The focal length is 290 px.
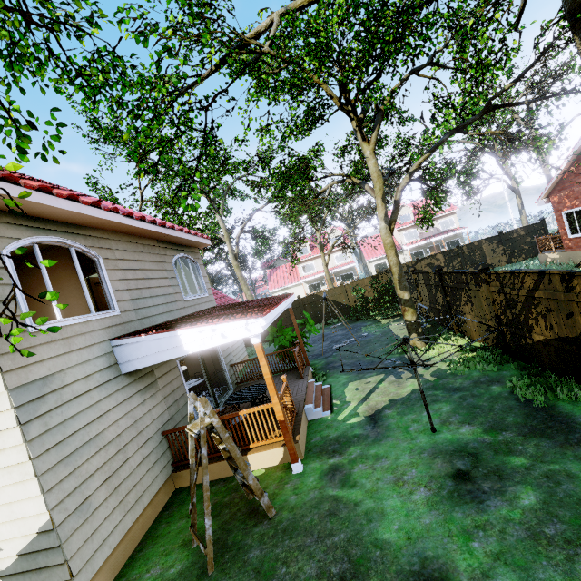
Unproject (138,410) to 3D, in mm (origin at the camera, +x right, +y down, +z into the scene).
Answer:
(-3190, 2523, 6094)

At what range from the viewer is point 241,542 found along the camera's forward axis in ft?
14.8

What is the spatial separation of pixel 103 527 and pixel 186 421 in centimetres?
298

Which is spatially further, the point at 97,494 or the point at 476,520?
the point at 97,494

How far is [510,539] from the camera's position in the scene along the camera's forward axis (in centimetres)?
337

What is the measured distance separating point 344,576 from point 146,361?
15.5 ft

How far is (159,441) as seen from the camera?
21.0ft

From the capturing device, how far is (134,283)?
7234mm

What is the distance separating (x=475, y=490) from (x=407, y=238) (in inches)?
1602

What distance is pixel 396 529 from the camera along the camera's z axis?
12.9 ft

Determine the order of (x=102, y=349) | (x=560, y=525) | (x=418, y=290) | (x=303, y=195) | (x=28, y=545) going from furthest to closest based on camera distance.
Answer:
(x=303, y=195) → (x=418, y=290) → (x=102, y=349) → (x=28, y=545) → (x=560, y=525)

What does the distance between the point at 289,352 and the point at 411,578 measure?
8474 mm

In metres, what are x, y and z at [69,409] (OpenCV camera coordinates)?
(-3.56, 1.92, 4.68)

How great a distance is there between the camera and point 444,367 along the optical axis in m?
8.26

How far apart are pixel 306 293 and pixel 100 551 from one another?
125ft

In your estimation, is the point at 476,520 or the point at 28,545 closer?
the point at 476,520

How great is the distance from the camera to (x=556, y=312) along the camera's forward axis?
556cm

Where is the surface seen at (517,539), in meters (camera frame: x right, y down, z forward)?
(2.62, 2.87, 3.35)

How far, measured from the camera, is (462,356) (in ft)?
27.7

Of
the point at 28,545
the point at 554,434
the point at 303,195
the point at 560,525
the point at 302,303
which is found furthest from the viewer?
the point at 302,303

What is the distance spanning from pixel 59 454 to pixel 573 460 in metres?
7.46

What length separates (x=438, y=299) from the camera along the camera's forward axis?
11.6 meters

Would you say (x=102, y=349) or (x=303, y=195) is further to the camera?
(x=303, y=195)
